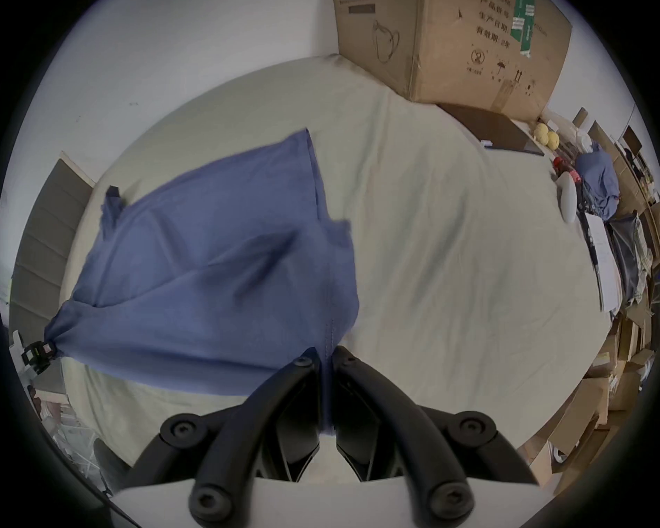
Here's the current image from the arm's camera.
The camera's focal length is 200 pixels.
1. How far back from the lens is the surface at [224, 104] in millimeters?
~377 millimeters
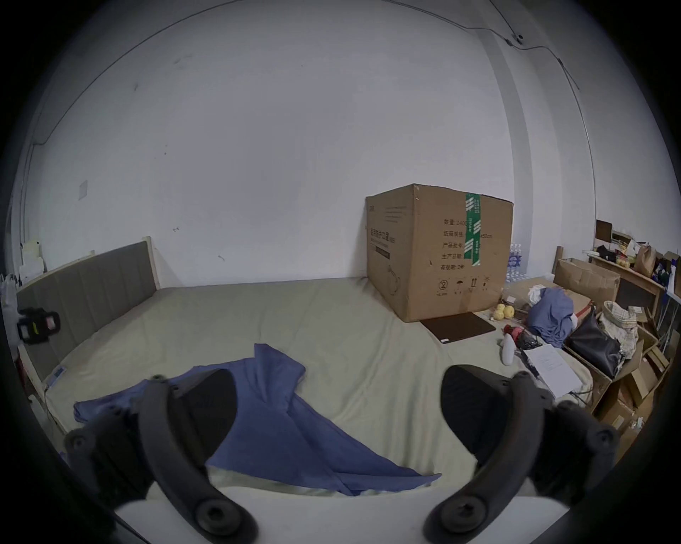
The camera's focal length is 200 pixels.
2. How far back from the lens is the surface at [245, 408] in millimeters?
~346 millimeters
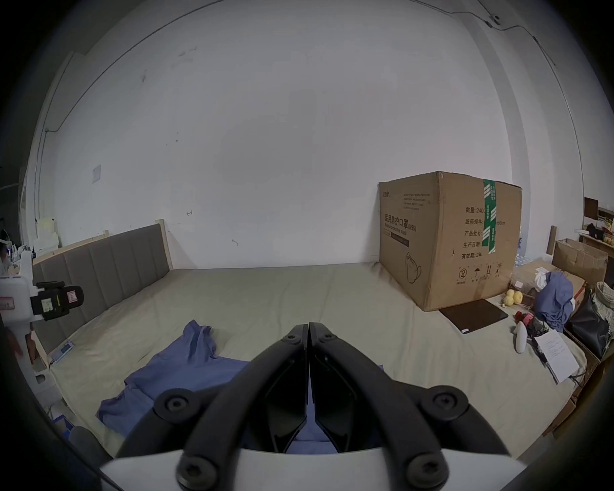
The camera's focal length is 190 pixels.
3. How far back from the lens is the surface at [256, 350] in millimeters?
~485 millimeters
